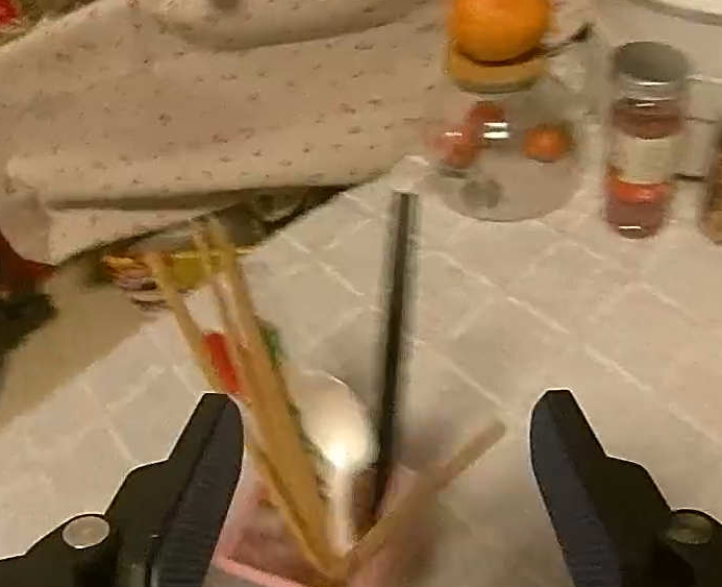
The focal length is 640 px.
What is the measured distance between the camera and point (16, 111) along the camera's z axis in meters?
0.681

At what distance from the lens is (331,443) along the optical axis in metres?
0.299

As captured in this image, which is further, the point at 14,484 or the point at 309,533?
the point at 14,484

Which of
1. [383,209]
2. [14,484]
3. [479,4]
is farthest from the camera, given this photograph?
[383,209]

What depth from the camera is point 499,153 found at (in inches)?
19.12

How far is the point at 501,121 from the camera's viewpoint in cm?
47.0

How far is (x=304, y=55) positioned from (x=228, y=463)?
25.54 inches

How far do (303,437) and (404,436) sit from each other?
13.0 cm

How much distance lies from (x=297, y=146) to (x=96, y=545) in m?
0.689

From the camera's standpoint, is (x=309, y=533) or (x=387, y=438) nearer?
(x=387, y=438)

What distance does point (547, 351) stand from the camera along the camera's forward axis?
434 millimetres

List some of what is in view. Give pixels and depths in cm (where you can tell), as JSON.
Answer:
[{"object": "pink holder", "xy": [319, 563], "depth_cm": 32.4}, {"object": "leaning chopstick", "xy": [428, 494]}]

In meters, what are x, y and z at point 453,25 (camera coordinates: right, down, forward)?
(0.067, -0.194, 0.435)

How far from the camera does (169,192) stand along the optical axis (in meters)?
0.750

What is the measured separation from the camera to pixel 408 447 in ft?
1.351

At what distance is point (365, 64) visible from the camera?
698mm

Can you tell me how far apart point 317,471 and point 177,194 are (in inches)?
20.91

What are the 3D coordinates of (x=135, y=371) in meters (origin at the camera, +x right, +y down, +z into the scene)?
(-0.182, 0.065, 0.496)
